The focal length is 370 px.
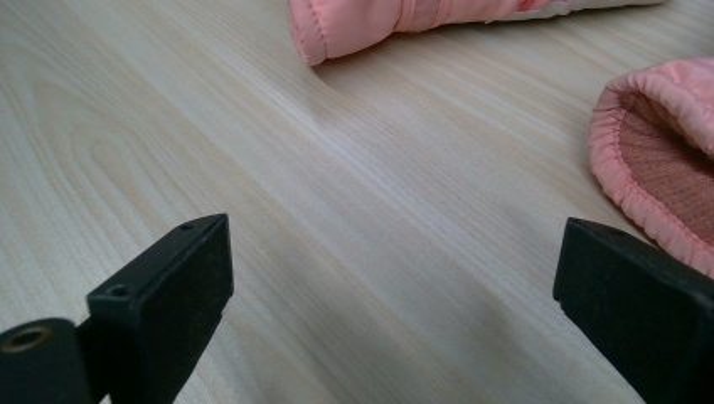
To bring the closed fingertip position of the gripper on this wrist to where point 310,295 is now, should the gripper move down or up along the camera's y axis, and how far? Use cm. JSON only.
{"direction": "down", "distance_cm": 2.3}

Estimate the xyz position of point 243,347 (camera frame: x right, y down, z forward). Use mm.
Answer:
(-36, 47, 118)

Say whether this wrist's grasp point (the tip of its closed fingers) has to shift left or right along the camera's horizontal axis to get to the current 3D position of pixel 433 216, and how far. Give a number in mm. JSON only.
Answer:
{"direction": "right", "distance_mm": 20}

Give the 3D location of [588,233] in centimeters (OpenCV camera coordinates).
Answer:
(5.1, 0.7, 8.0)

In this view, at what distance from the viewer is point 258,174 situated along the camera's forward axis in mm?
145

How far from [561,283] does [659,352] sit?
1.06 inches

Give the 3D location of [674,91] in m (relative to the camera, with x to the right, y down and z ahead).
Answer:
(0.090, -0.032, 0.103)

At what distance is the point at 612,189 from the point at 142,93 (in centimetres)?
19.7

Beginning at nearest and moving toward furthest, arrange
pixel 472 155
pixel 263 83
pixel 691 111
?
pixel 691 111, pixel 472 155, pixel 263 83

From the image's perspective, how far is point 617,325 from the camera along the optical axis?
0.072 meters

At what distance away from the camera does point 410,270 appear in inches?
4.96

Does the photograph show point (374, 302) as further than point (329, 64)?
No

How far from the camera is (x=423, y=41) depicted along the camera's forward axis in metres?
0.171

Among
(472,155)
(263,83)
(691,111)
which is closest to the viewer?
(691,111)

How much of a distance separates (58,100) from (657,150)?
0.789 feet

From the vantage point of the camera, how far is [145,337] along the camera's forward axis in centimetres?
6.0

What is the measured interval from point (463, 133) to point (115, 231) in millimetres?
141

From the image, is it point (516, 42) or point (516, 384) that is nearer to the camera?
point (516, 384)

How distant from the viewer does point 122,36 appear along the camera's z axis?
0.599 ft

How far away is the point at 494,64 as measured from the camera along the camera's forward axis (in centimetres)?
16.3

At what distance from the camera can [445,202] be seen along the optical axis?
13.6 cm

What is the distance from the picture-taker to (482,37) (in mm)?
170

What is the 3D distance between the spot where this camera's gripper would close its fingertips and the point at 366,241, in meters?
0.020

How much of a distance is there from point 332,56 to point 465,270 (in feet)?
0.334

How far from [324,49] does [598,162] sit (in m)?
0.112

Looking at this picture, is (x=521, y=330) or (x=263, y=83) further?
(x=263, y=83)

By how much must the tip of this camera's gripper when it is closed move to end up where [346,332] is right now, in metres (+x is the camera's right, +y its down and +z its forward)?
(-0.012, 0.034, 0.006)
